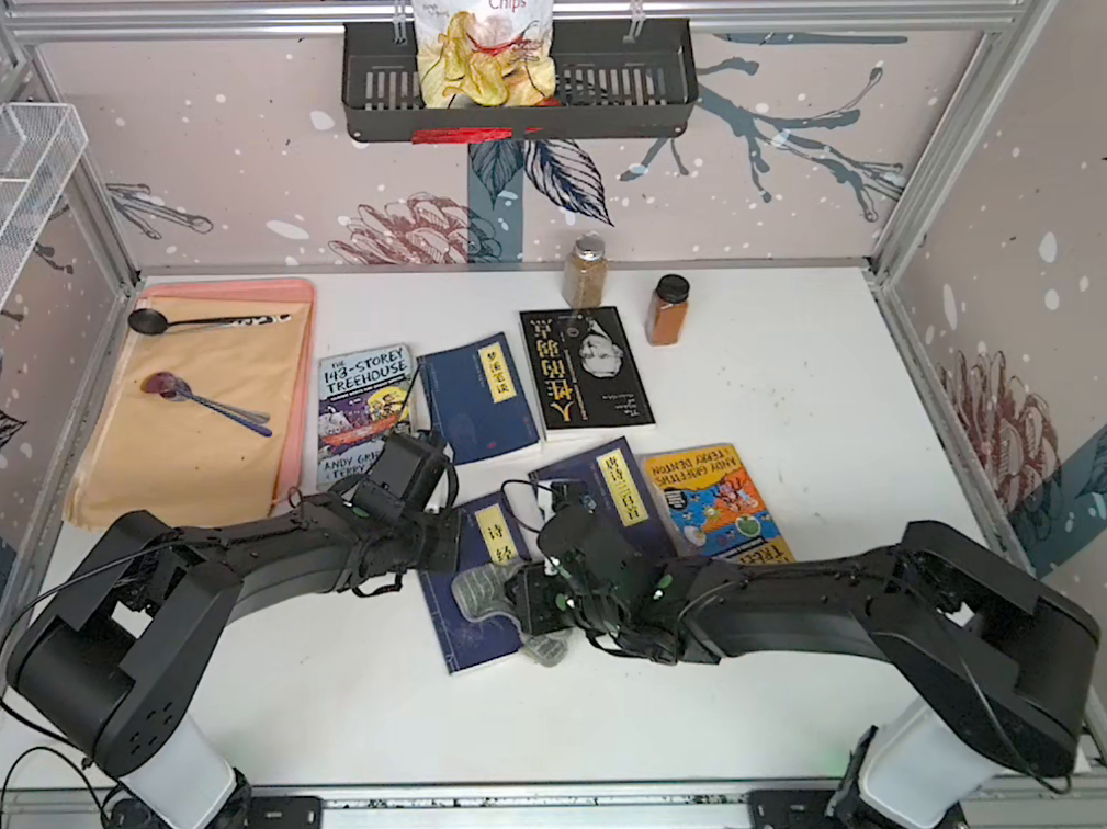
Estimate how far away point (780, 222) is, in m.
1.23
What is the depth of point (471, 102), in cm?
88.2
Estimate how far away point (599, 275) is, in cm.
112.9
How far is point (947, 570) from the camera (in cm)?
48.8
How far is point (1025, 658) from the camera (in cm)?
46.8
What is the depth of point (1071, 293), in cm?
90.0
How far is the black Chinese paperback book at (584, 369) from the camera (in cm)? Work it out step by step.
Actual size ≈ 14.5 cm
Edges: (534, 380), (635, 358)
Size in pixels = √((635 − 534)² + (380 − 358)²) = 103 px
Focal length ≈ 800 px
Distance from the camera = focal length × actual size ÷ size in pixels = 800 × 14.5 ÷ 103 = 112.6 cm
